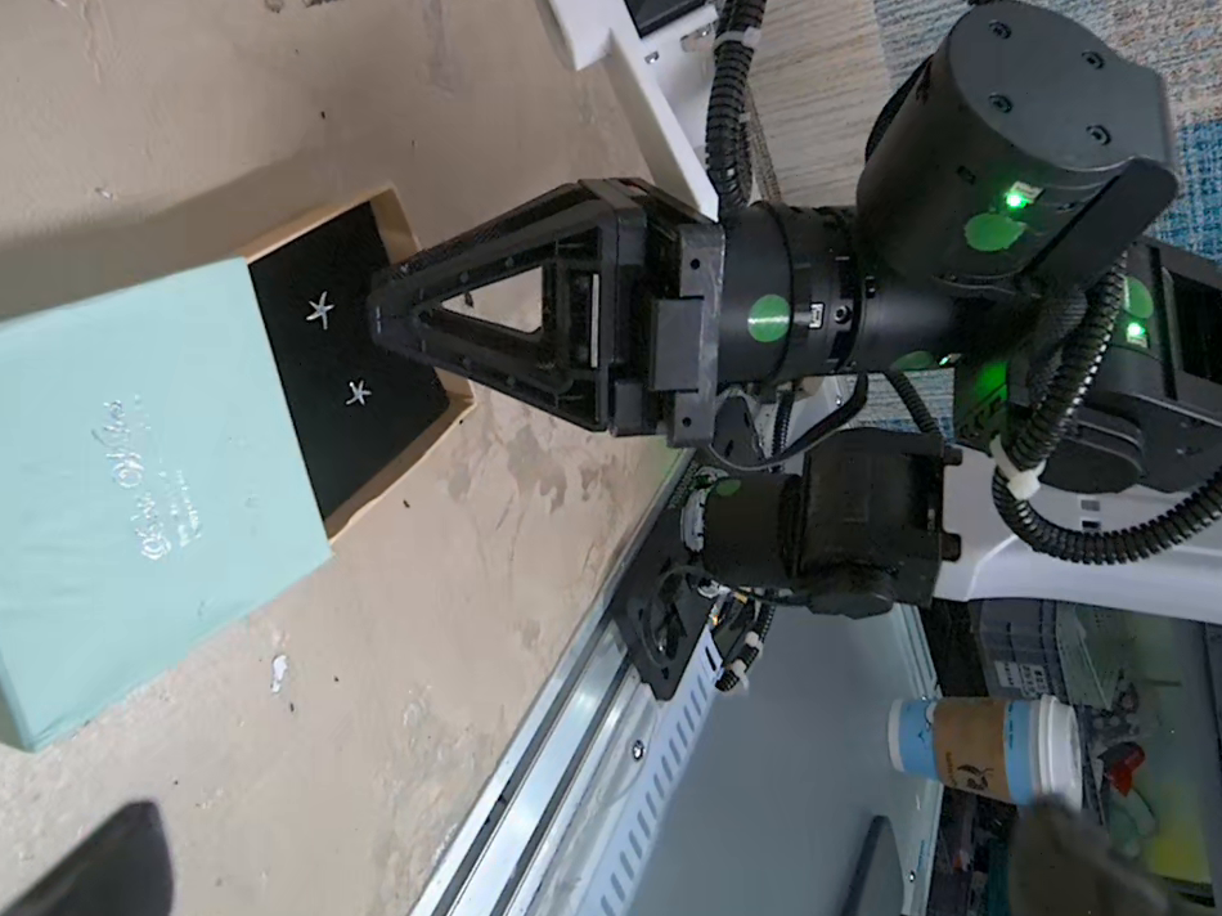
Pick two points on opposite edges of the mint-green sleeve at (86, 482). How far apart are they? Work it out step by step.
Real size ≈ 8.8 cm
Opposite edges: (36, 313), (146, 683)
Size in the image = √((146 − 36)² + (683 − 313)²) = 386 px
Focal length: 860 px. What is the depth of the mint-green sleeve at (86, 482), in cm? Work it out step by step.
Depth = focal length × real size / size in the image = 860 × 8.8 / 386 = 19.6 cm
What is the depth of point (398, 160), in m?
0.344
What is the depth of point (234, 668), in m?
0.270
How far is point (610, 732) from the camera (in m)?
0.428
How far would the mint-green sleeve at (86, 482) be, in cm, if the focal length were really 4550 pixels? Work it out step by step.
Depth = focal length × real size / size in the image = 4550 × 8.8 / 386 = 103.7 cm
